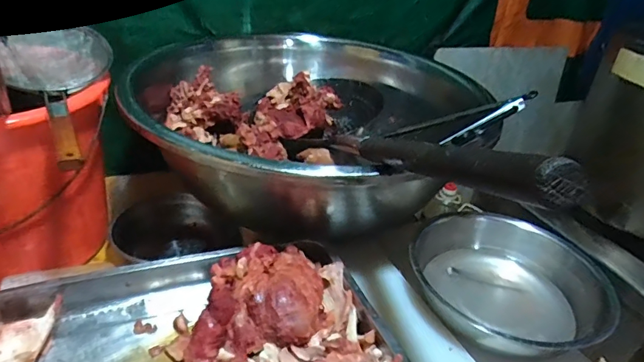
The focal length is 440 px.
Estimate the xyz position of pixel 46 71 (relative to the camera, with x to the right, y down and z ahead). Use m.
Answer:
(-0.474, -0.189, 0.761)

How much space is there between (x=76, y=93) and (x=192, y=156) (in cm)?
27.9

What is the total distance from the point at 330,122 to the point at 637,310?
94.9 cm

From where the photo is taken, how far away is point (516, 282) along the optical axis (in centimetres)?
72.5

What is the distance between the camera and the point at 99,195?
827 mm

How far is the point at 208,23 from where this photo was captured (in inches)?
42.42

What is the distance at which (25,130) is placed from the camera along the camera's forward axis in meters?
0.615

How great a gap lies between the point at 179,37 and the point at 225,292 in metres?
0.756

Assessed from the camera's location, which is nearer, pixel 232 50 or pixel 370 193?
pixel 370 193

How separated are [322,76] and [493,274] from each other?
64.2 cm

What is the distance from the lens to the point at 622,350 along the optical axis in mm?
1240

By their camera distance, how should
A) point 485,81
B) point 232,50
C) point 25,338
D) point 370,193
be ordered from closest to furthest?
point 25,338, point 370,193, point 232,50, point 485,81

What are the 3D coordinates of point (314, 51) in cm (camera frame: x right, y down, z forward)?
(-1.6, -27.9, 94.9)

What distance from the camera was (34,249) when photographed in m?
0.747

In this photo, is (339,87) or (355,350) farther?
(339,87)

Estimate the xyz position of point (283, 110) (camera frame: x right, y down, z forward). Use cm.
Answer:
(-8.5, -15.5, 97.0)

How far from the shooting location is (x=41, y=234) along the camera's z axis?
0.740 m

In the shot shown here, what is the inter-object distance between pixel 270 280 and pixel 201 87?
530 millimetres

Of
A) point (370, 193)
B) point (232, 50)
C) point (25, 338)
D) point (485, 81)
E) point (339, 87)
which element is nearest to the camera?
point (25, 338)

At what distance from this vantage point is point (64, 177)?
0.687 m

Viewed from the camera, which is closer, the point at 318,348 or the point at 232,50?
the point at 318,348

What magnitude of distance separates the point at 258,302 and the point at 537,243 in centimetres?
48.2

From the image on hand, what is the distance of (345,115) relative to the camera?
1.099 metres
